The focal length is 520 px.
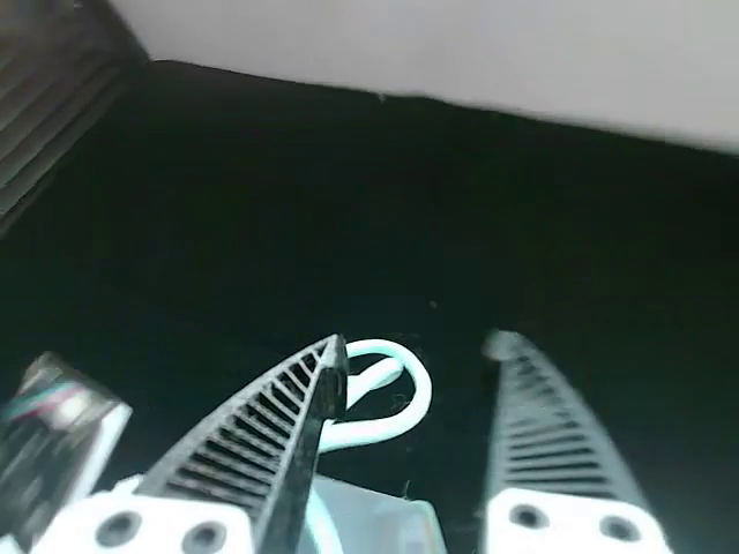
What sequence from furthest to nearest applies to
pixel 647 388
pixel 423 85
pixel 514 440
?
pixel 423 85
pixel 647 388
pixel 514 440

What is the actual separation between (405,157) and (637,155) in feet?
0.652

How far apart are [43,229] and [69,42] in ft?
0.725

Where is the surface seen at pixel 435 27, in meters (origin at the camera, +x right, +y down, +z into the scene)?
(0.060, -0.202, 0.438)

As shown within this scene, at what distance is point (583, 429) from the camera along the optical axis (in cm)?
9.4

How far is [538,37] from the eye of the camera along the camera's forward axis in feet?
1.340

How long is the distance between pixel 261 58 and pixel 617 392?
45.9 cm

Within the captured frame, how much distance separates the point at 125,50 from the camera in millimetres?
597

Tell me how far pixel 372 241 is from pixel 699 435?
0.269 meters

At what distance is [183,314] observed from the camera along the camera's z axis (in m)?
0.433

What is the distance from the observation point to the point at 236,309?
0.428m

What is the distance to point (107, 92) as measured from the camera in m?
0.573

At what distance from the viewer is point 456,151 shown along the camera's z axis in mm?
486

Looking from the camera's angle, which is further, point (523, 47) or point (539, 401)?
point (523, 47)

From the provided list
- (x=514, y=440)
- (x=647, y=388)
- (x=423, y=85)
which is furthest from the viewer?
(x=423, y=85)

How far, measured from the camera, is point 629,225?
16.67 inches

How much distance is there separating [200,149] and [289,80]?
12.1 centimetres

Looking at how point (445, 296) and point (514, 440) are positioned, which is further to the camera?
point (445, 296)

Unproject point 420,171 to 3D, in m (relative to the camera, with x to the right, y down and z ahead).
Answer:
(0.053, -0.090, 0.481)

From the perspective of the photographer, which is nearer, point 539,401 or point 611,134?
point 539,401

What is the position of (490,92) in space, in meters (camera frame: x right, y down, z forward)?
(0.115, -0.161, 0.478)

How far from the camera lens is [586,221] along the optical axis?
433 mm

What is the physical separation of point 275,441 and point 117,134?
54.8 centimetres
